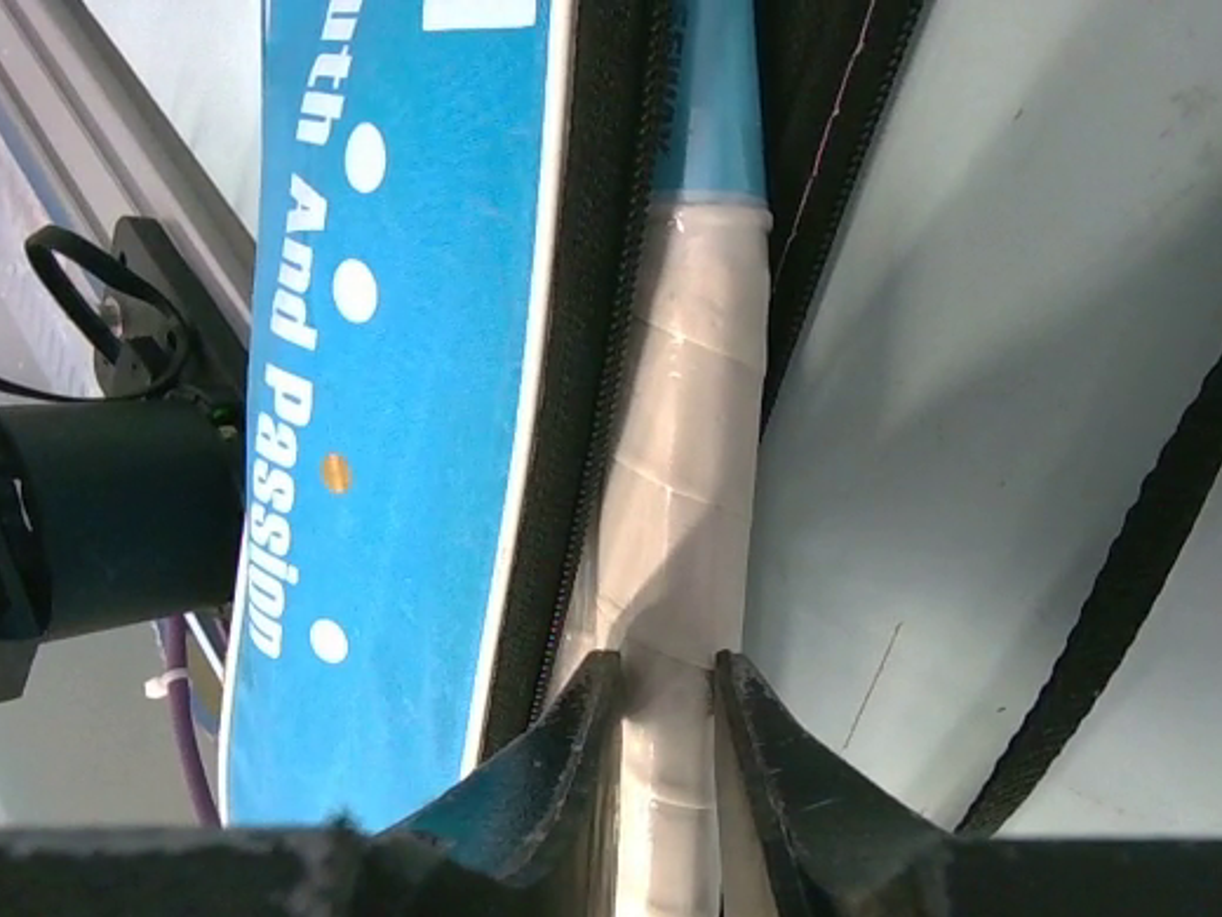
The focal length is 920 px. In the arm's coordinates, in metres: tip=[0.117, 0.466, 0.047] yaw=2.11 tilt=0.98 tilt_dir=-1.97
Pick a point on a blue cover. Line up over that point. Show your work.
Blue cover: pixel (403, 106)
Spot straight below the gripper: (670, 674)
Error right in the picture ≈ -0.051 m
Error up in the picture ≈ 0.094 m
Picture right, in the arm's axes = (cos(yaw), sin(yaw)) = (cos(2.11), sin(2.11)) = (-0.513, 0.858)
Picture up, in the arm's axes = (-sin(yaw), cos(yaw)) = (-0.858, -0.513)
Move = error right × picture right + error up × picture up = -0.051 × (-0.513, 0.858) + 0.094 × (-0.858, -0.513) = (-0.054, -0.092) m
Goal = tip + move = (0.117, 0.466) + (-0.054, -0.092) = (0.063, 0.374) m
Distance to move = √((-0.054)² + (-0.092)²) = 0.107 m
Lined up before moving (within 0.02 m)? 0.107 ≥ 0.02, so no
